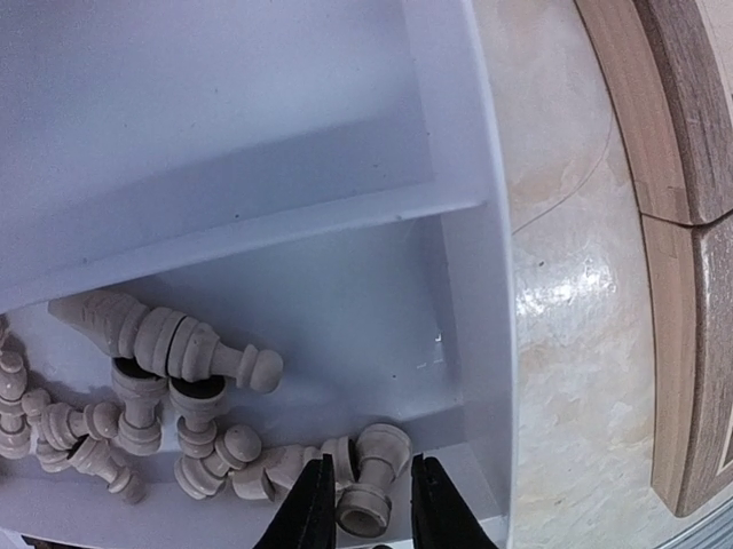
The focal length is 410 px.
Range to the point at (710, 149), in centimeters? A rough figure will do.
7cm

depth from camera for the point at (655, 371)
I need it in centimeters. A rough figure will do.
12cm

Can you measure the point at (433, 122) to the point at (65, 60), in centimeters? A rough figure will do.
10cm

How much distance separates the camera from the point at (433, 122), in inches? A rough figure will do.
3in

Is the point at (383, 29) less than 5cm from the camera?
No

